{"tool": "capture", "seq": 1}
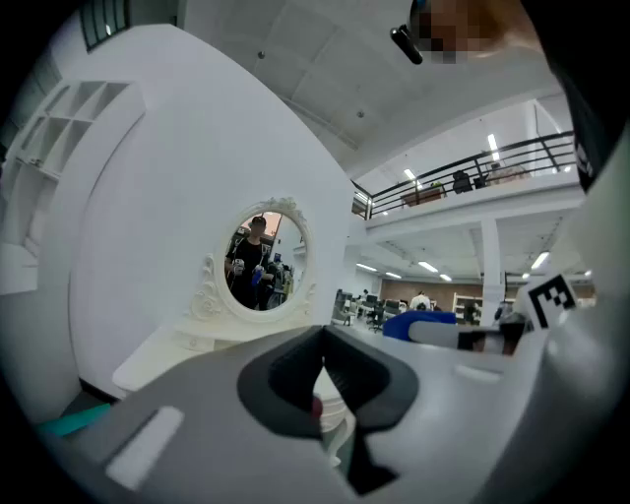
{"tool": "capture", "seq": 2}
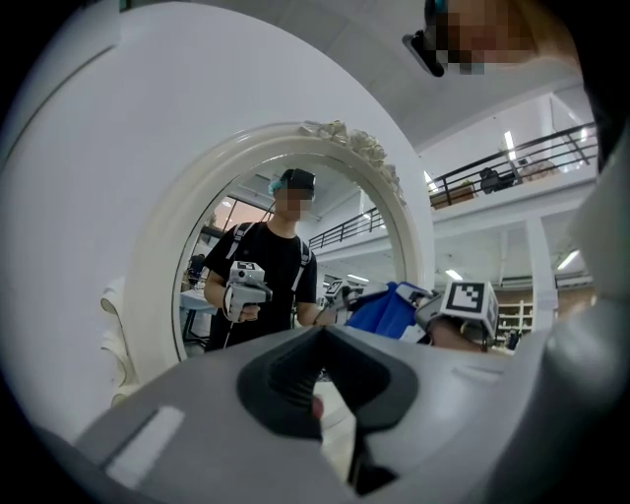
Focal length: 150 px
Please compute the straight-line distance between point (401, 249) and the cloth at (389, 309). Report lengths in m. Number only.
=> 0.17
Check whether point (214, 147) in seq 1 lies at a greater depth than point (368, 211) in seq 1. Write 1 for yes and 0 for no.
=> 0
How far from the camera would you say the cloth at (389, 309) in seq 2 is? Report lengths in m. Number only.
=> 0.28
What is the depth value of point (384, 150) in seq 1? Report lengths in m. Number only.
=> 3.47
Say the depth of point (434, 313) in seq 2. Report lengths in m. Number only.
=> 0.18
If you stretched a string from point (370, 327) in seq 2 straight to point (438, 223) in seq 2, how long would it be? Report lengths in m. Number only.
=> 2.70
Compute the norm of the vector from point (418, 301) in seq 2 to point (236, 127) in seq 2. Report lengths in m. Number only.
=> 0.41
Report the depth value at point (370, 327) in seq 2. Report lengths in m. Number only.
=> 0.29
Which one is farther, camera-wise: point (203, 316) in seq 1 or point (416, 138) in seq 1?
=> point (416, 138) in seq 1
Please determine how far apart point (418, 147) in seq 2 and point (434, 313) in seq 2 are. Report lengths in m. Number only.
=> 4.47
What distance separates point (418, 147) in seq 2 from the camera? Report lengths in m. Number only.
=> 2.85
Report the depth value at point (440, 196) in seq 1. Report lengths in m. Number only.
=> 2.36
